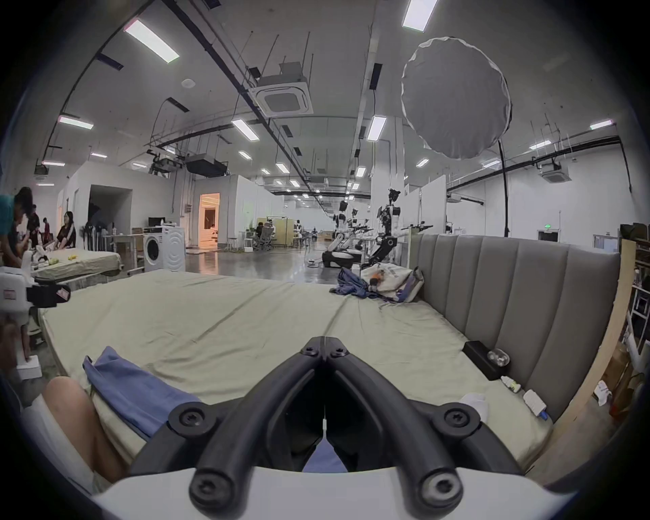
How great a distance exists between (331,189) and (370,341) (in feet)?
26.781

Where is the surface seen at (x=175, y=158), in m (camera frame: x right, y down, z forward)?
(-5.864, -4.004, 5.386)

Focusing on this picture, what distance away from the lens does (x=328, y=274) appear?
12.632 ft

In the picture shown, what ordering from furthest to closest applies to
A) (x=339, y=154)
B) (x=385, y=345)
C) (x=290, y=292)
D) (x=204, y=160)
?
(x=339, y=154), (x=204, y=160), (x=290, y=292), (x=385, y=345)

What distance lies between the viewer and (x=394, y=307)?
0.821 metres

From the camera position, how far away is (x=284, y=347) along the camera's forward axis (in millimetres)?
498

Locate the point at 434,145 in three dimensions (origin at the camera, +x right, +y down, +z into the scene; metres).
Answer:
(0.753, -0.792, 1.036)

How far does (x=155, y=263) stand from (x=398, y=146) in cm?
737.9

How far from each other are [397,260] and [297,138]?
20.421 ft

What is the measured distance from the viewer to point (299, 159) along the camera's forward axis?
786.3 cm

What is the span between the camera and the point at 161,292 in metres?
0.760

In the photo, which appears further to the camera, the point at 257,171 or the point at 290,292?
the point at 257,171

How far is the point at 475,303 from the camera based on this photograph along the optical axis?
49.9cm

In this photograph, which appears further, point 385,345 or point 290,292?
point 290,292

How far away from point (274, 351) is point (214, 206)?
26.790 feet

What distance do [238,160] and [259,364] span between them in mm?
8655

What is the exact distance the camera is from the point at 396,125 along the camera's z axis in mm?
5397

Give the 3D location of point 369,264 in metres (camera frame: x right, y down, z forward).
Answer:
(0.673, 0.063, 2.831)

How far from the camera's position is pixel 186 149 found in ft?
18.220

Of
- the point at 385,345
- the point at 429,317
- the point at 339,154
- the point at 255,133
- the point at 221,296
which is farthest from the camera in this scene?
the point at 339,154

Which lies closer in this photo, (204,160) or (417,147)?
(204,160)

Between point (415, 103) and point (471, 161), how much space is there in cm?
777.4

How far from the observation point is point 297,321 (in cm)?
67.7
